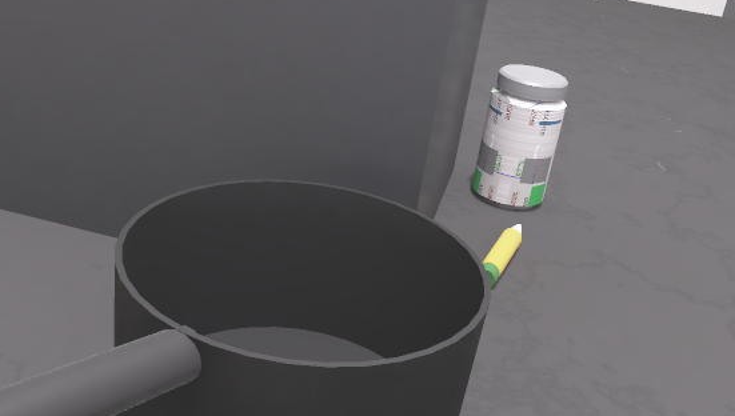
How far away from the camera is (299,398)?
0.332 m

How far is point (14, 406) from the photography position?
0.862ft

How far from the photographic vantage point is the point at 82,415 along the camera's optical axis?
0.927 ft

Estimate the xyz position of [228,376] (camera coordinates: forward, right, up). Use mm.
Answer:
(332, -52, -63)

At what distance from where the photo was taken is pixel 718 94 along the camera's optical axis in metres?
1.185

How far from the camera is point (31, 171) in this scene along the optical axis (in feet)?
1.904

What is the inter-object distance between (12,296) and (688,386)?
1.311 ft

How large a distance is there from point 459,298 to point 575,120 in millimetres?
589

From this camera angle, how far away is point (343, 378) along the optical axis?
1.085 ft

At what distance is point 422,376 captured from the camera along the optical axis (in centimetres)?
34.9

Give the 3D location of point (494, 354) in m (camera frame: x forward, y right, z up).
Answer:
(0.526, 0.075, -0.087)

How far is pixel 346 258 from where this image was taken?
0.490 meters

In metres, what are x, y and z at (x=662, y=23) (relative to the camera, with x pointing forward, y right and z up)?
(1.609, 0.541, 0.339)

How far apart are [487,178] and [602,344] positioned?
20.5 cm

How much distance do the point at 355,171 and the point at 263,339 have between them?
0.113 meters

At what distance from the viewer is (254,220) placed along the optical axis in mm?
478

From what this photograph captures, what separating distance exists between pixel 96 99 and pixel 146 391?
289 mm
